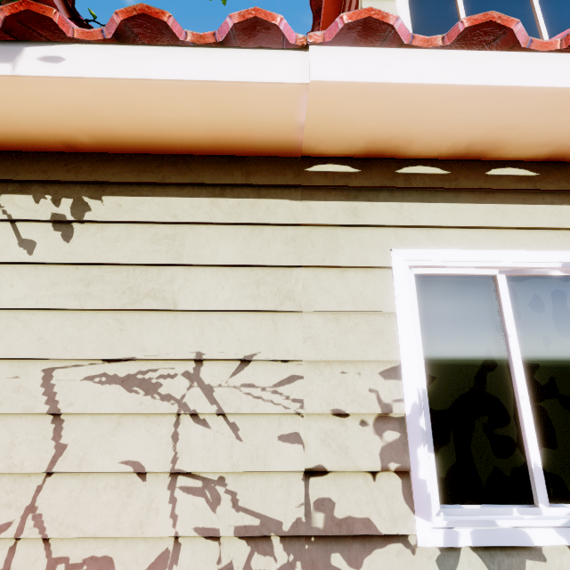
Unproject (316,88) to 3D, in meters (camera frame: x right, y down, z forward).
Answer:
(0.14, -0.90, 1.30)

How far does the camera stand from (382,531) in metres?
1.27

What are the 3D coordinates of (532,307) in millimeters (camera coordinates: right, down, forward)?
(1389, 128, 1602)

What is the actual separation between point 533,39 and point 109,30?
1947mm

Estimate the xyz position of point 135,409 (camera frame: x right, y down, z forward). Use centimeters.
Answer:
(-72, 60, 137)

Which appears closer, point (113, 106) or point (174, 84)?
point (174, 84)

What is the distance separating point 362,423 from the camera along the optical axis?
139cm

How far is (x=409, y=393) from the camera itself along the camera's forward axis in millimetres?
1414

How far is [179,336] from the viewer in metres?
1.46

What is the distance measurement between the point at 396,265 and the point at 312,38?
3.82ft

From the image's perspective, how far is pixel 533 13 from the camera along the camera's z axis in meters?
2.15

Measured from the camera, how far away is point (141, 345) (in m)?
1.44

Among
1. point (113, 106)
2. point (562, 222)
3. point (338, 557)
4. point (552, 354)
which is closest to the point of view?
point (338, 557)

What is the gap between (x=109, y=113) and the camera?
144 cm

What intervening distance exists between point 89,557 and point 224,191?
185cm

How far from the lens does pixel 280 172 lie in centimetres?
171

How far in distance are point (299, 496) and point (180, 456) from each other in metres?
0.58

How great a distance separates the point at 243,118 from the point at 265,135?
158 millimetres

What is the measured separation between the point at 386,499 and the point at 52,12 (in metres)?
2.65

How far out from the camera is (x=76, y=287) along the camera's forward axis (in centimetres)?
151

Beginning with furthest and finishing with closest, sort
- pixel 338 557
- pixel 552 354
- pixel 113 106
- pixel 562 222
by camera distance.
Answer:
pixel 562 222, pixel 552 354, pixel 113 106, pixel 338 557

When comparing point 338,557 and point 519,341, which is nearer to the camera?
point 338,557

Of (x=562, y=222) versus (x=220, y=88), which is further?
(x=562, y=222)
